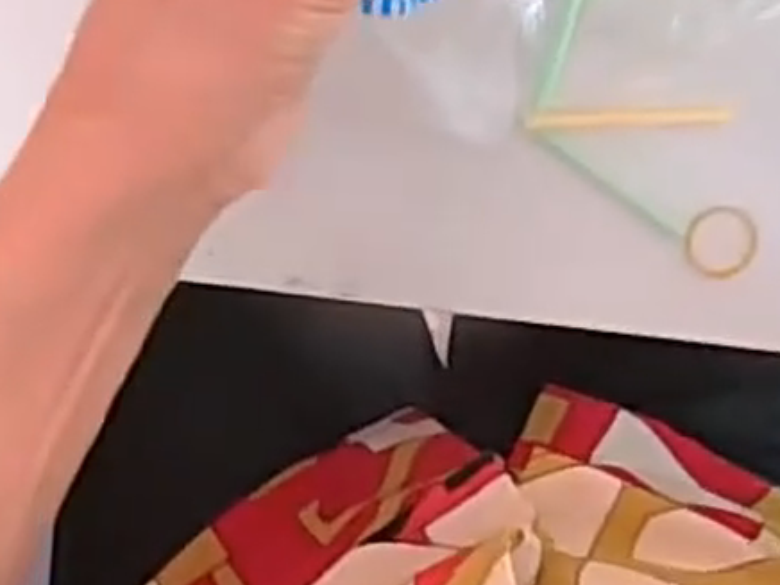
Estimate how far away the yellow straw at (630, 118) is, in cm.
37.5
